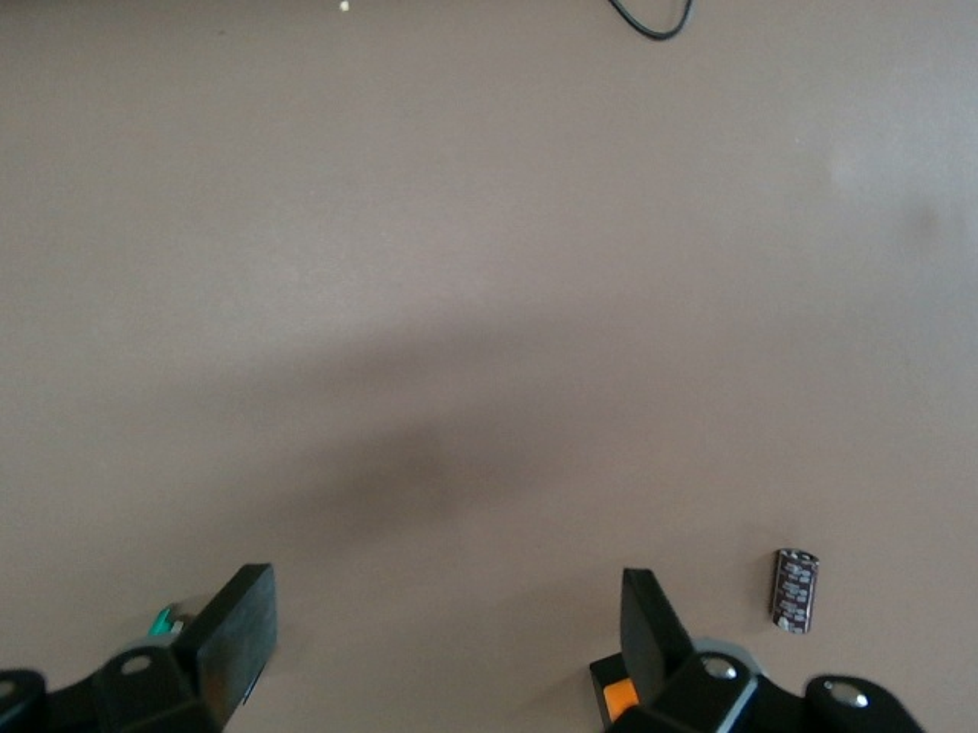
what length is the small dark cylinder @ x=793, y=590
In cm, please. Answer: 6.6 centimetres
